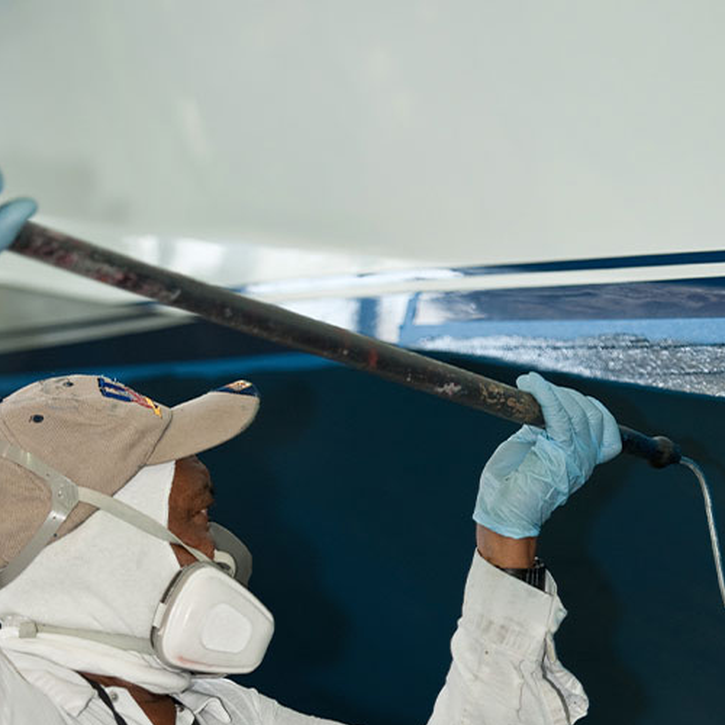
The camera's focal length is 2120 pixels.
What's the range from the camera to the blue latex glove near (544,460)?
1.83 m
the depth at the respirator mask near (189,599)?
1.78 m
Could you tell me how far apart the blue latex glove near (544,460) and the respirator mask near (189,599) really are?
0.33 m
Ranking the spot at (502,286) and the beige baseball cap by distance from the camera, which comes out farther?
the spot at (502,286)
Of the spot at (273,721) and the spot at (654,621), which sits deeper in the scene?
the spot at (654,621)
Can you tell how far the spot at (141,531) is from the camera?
1.81 m
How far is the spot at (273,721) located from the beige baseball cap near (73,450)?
0.34 m
